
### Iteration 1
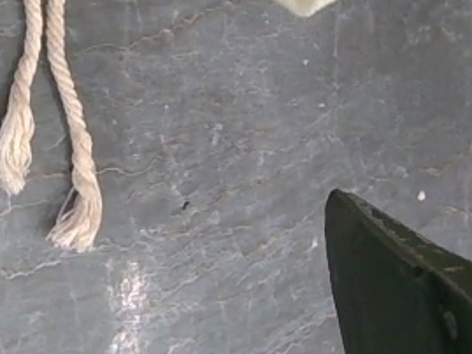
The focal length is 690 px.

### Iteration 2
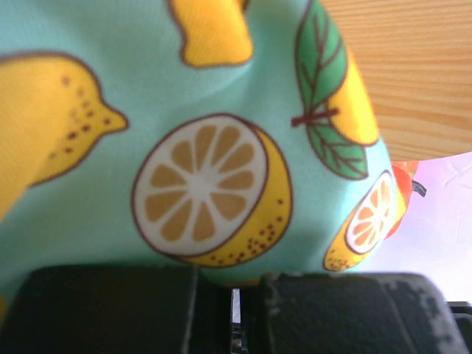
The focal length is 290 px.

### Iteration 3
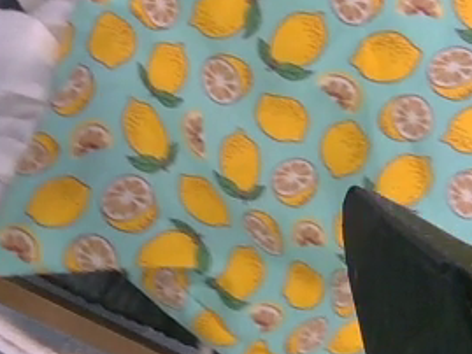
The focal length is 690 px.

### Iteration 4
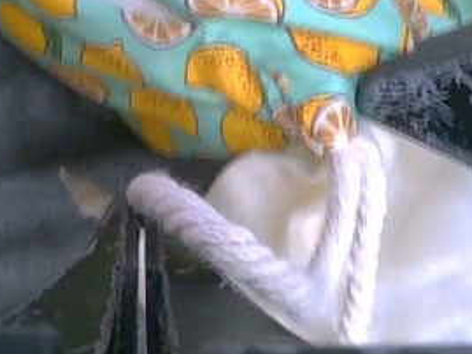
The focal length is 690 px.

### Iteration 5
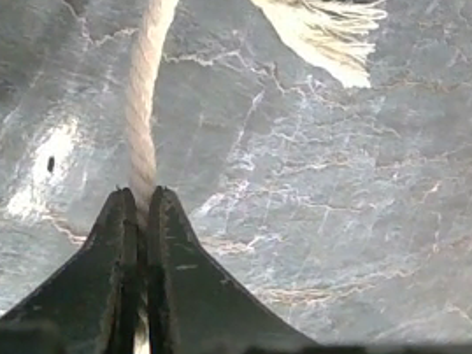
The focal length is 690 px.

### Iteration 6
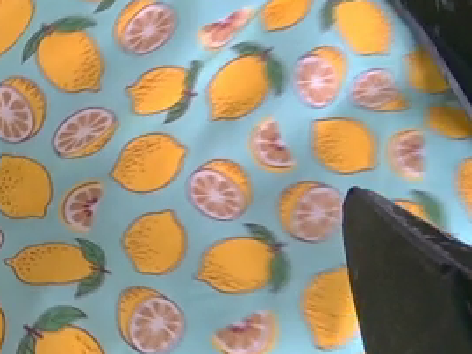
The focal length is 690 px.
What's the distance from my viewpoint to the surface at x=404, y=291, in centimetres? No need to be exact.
12
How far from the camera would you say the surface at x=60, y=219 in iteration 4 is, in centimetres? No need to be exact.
27
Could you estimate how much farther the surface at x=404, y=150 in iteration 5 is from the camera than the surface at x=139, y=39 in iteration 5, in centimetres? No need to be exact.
11
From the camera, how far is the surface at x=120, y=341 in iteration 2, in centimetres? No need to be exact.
3
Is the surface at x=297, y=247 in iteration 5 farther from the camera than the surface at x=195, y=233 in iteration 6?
Yes.
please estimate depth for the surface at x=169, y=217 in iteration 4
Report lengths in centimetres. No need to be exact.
13
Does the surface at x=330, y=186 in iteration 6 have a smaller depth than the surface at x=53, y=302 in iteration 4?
No.
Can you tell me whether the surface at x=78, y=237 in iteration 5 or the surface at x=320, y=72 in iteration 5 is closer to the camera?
surface at x=78, y=237 in iteration 5
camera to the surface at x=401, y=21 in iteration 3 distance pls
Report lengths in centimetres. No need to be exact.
25
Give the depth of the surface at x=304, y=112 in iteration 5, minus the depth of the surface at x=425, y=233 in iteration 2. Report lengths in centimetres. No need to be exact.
-37
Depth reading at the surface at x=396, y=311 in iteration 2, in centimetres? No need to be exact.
3
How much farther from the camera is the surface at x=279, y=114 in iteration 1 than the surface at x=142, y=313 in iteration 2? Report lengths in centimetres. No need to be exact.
31
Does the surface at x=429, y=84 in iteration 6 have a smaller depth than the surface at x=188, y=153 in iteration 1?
Yes.
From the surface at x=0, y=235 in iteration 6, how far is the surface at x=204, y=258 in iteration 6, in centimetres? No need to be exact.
6
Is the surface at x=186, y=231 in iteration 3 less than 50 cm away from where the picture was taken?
Yes.
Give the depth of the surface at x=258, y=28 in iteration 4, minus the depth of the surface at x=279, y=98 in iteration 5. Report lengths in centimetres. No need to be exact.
-6
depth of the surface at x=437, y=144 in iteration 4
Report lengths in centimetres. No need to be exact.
16
